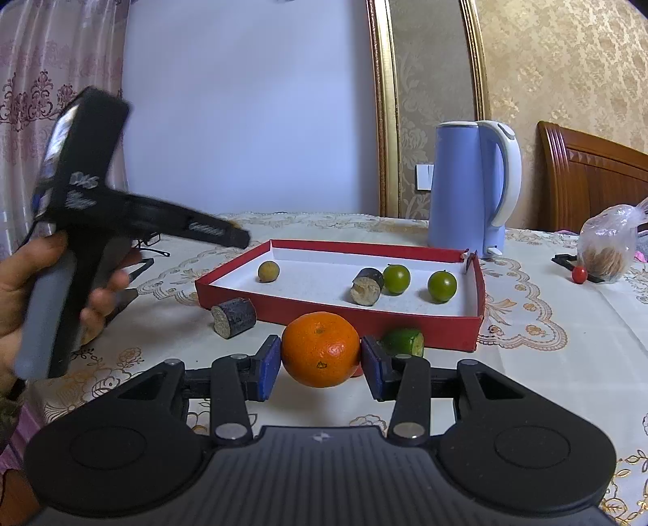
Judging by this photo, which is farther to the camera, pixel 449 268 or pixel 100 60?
pixel 100 60

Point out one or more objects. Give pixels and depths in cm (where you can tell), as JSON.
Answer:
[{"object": "small red fruit", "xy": [579, 274], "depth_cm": 33.2}, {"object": "plastic bag", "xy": [606, 251]}, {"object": "cut green fruit", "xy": [405, 342], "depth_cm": 22.7}]

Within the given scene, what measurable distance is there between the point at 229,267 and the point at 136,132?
1303mm

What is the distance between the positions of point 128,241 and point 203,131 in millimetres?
1188

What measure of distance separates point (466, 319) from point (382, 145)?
85.7 centimetres

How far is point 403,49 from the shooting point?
828 millimetres

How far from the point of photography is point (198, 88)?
42.24 inches

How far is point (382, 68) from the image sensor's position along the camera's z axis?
0.846 meters

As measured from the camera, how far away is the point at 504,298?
1.062 ft

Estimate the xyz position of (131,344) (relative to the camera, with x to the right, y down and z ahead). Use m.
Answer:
(-0.203, 0.079, 0.272)

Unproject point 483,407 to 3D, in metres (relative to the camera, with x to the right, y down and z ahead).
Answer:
(0.039, 0.032, 0.059)

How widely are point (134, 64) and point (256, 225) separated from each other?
1259mm

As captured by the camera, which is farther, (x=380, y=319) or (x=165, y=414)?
(x=380, y=319)

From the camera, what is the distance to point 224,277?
0.394m

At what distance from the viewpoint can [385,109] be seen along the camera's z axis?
0.902 metres

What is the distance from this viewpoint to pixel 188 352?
0.866ft

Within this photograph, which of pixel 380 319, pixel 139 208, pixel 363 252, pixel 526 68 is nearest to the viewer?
pixel 139 208

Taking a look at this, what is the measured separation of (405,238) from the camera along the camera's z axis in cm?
59.4
